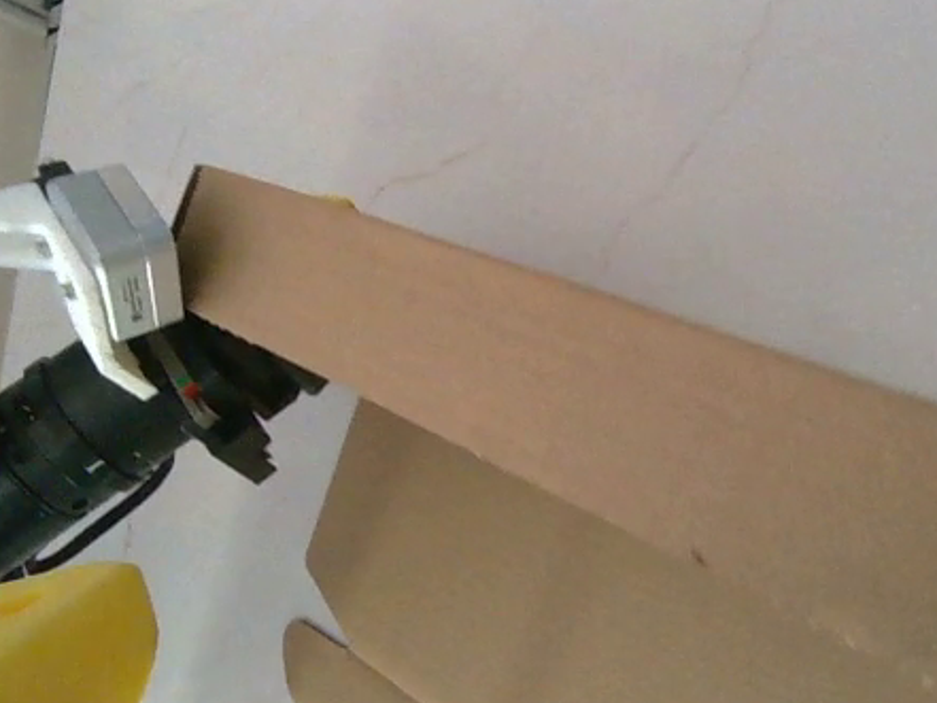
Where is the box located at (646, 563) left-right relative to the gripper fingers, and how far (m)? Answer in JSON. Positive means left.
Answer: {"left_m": -0.036}
